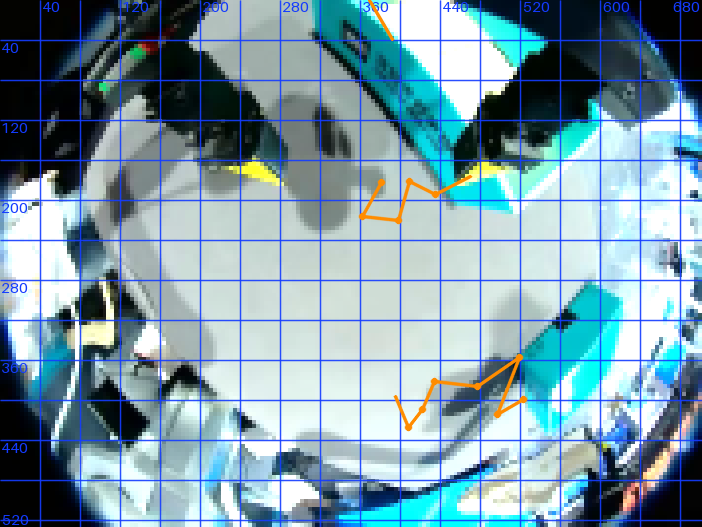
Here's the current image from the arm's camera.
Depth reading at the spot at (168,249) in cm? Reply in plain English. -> 30.5 cm, roughly.
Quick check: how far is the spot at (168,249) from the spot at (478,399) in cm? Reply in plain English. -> Looks like 74.8 cm.
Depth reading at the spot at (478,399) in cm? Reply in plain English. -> 45.6 cm.
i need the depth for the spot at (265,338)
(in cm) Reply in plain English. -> 36.3 cm.
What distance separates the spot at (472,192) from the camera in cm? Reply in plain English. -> Roughly 24.1 cm from the viewpoint.
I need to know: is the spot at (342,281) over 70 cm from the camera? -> Nope.
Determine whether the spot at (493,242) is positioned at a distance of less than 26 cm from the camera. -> Nope.
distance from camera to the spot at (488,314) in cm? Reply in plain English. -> Estimated at 38.1 cm.
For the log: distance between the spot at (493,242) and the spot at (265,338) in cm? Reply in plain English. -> Around 41.8 cm, point to point.
